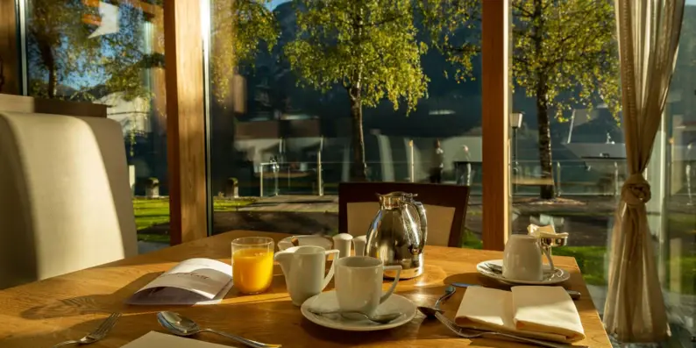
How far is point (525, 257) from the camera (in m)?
1.157
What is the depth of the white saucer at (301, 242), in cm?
142.1
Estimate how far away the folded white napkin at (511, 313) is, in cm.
89.7
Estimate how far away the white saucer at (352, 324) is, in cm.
93.7
